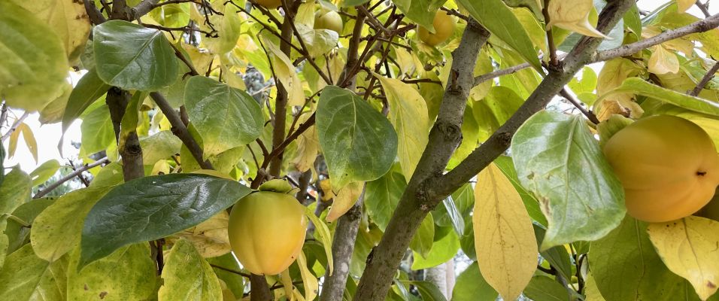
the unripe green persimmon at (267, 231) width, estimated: 6.6 centimetres
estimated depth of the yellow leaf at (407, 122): 75.3 centimetres
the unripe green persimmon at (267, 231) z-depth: 67.2 centimetres
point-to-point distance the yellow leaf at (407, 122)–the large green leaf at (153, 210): 26.5 centimetres
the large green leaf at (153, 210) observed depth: 59.5 centimetres
